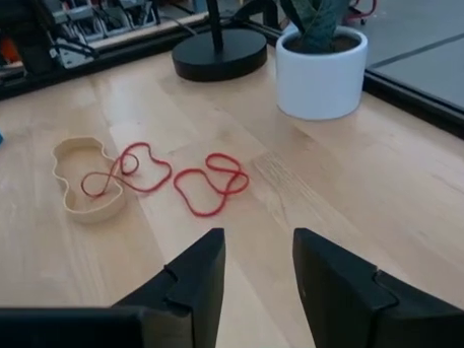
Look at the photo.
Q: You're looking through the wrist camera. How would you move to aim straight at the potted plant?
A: 91 mm right; 71 mm up
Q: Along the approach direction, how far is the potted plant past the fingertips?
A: 287 mm
